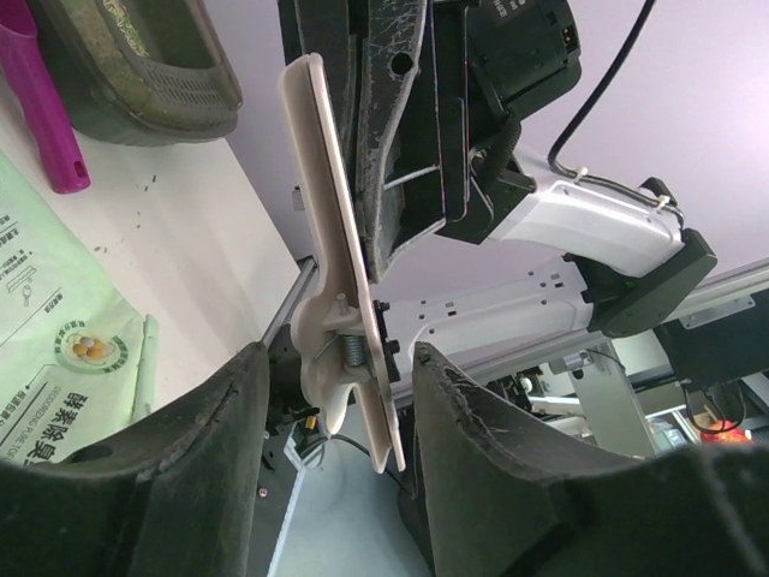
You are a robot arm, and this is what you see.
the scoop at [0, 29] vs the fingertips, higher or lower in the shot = higher
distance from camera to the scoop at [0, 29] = 35.4 centimetres
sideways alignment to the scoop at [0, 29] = 23.6 centimetres left
